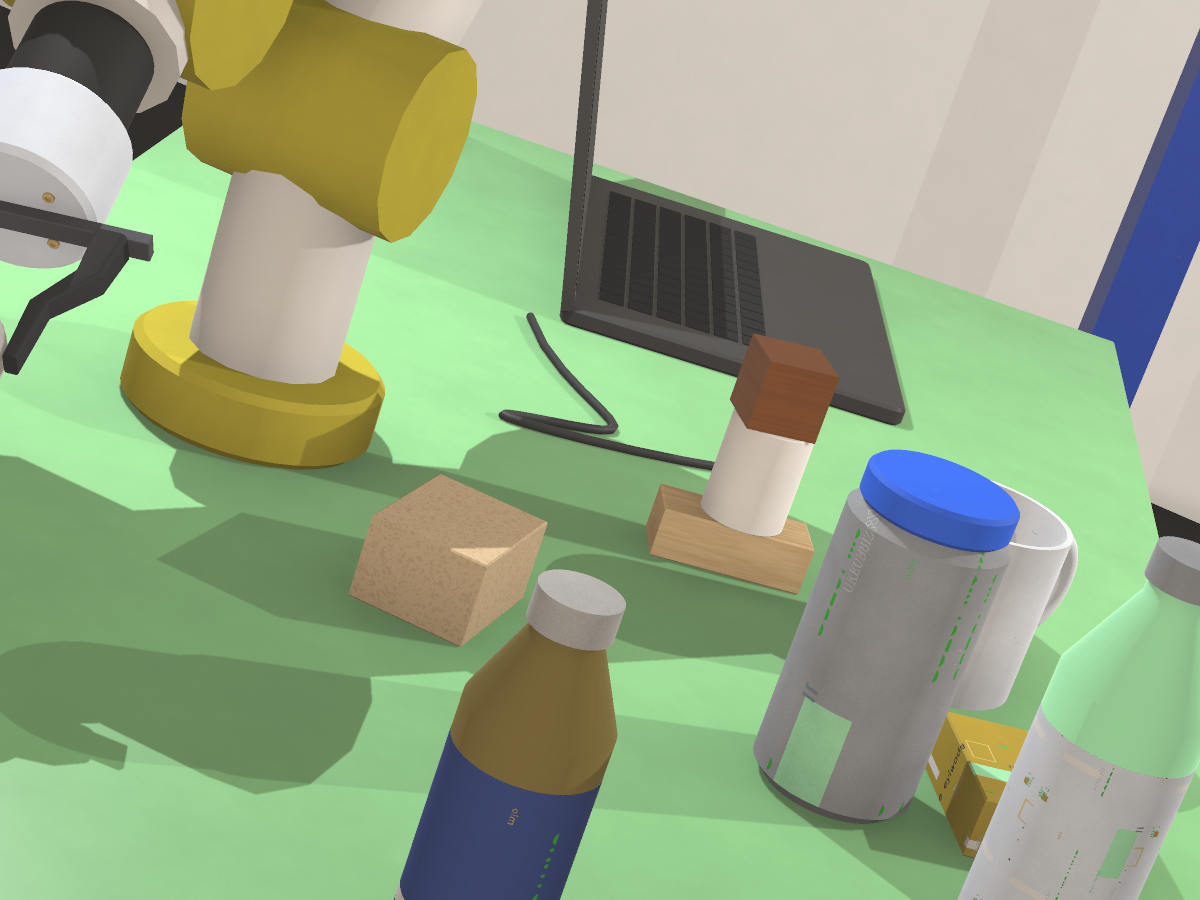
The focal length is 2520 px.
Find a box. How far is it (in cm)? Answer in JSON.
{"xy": [447, 559], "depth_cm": 108.7}
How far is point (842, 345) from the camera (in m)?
1.65
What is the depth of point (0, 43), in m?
4.90
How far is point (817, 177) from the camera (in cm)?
459.1
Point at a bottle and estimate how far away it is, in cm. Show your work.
Location: (523, 755)
Edges: (452, 724), (603, 775)
Span in the image = sqrt((603 - 452)**2 + (775 - 724)**2) = 159 px
Physical span ~ 5.2 cm
Depth = focal length * physical span / span in the image = 2520 * 5.2 / 159 = 82.4 cm
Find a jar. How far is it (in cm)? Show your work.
Location: (886, 636)
Edges: (815, 812), (954, 463)
Span in the image = sqrt((954 - 815)**2 + (812 - 463)**2) = 376 px
Physical span ~ 15.7 cm
Depth = focal length * physical span / span in the image = 2520 * 15.7 / 376 = 105.2 cm
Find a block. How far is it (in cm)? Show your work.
Location: (725, 546)
Edges: (649, 517), (810, 561)
Span in the image = sqrt((810 - 649)**2 + (561 - 517)**2) = 167 px
Physical span ~ 8.4 cm
Depth = focal length * physical span / span in the image = 2520 * 8.4 / 167 = 126.8 cm
